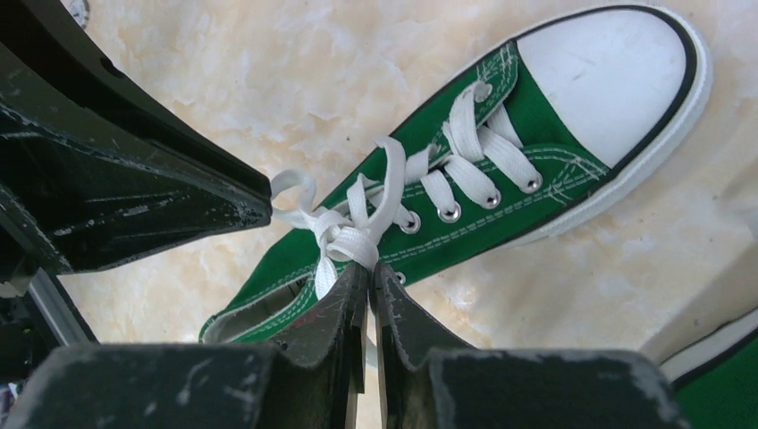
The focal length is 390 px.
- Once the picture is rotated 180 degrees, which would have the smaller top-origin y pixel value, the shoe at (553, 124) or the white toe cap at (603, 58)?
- The shoe
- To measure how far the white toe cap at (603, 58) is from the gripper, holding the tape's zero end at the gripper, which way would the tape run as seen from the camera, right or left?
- Right
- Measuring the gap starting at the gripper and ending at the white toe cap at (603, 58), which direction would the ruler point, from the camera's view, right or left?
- Right
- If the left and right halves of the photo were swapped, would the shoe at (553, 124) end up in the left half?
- Yes
